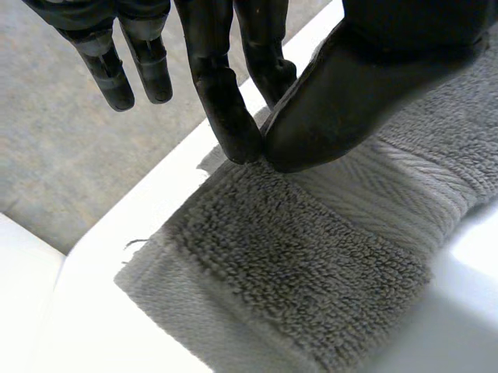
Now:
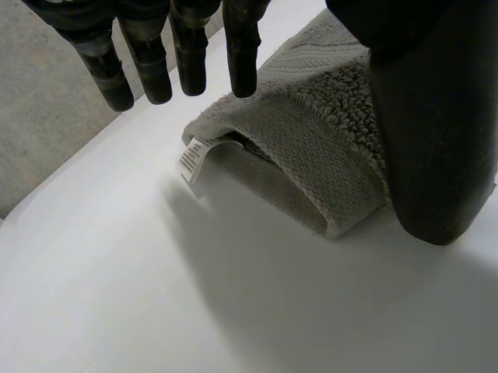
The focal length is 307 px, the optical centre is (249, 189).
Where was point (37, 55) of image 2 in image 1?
[96, 114]
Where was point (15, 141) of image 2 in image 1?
[77, 187]
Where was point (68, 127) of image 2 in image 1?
[120, 172]
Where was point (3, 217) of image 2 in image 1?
[66, 254]
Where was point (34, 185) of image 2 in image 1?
[91, 224]
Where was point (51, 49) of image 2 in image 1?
[108, 108]
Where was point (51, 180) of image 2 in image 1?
[106, 220]
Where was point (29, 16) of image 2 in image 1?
[91, 83]
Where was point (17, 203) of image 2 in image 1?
[77, 241]
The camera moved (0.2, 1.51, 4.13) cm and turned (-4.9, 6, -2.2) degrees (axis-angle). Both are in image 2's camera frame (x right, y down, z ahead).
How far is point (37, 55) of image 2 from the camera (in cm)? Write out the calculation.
Match in image 1: (96, 114)
Lens distortion: small
Without the rotation = (96, 114) rotated by (4.9, -6, 2.2) degrees = (52, 73)
Shift in y = 73 - 55 = 18 px
Pixels from centre = 73 - 189 = -116 px
Depth = (focal length * move down - pixels from centre * move ahead) / shift = (307 * 1.51 - (-116) * 4.13) / 18 = (463.57 - (-479.08)) / 18 = 942.65 / 18 = 52.4 cm
